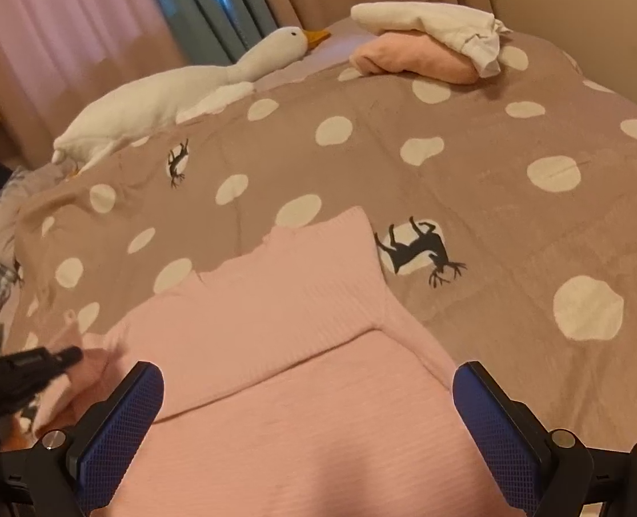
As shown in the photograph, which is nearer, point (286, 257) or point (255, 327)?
point (255, 327)

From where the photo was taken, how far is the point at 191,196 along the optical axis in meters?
0.626

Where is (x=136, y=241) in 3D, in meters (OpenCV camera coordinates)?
(-0.349, -0.035, 0.613)

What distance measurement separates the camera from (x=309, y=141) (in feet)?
1.932

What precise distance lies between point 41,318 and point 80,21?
1318 millimetres

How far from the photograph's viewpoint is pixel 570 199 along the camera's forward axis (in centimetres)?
30.0

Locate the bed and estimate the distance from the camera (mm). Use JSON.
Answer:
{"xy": [540, 215], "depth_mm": 304}

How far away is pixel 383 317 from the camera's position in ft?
0.973

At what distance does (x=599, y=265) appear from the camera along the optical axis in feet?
0.781

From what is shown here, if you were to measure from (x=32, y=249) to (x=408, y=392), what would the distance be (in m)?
0.884

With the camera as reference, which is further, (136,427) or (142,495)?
(142,495)

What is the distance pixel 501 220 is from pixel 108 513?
48.4 centimetres

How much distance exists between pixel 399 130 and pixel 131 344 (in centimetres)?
49.6

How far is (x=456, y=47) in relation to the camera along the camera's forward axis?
46.5 cm

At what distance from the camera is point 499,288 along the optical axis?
27.0cm

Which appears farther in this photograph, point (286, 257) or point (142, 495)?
point (286, 257)

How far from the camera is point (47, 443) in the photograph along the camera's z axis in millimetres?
59

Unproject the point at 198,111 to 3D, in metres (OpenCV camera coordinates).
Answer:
(-0.288, -0.357, 0.766)
